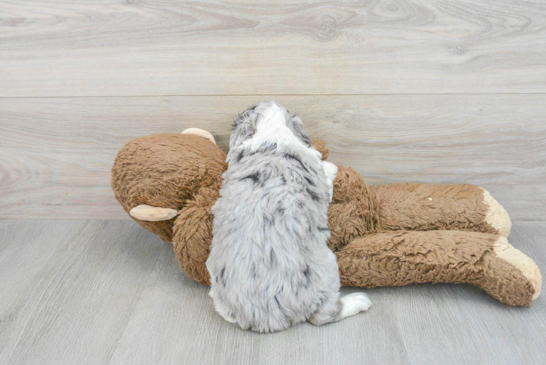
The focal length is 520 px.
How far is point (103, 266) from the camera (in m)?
0.742
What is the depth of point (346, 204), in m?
0.671
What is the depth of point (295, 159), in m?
0.625
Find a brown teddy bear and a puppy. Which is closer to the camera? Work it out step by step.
Brown teddy bear: at (356, 222), depth ≈ 67.2 cm
Puppy: at (275, 229), depth ≈ 59.5 cm
Depths: 59.5 < 67.2
Closer: puppy
